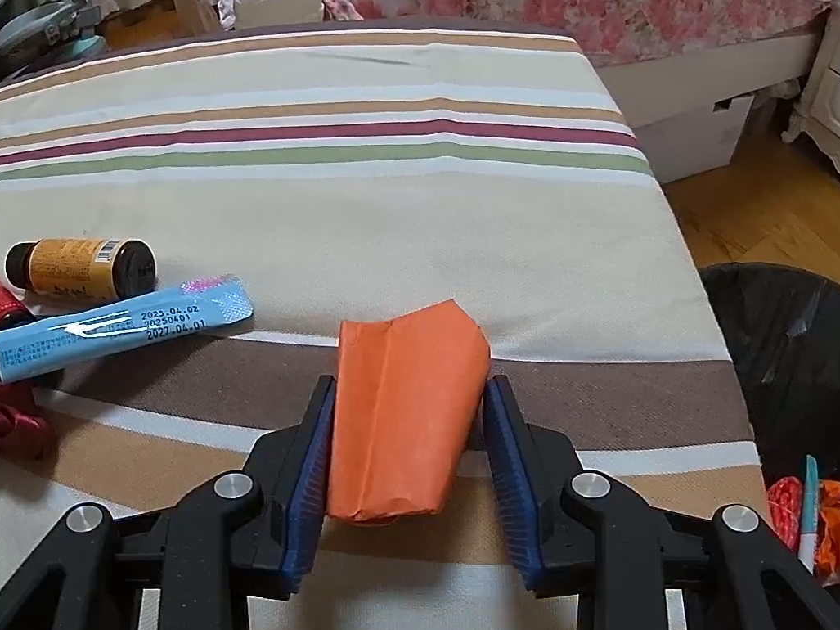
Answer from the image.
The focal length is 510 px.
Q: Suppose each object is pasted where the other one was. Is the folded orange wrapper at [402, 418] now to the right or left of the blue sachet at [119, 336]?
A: left
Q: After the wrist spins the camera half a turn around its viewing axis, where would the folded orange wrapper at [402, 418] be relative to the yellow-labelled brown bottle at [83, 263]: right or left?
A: left
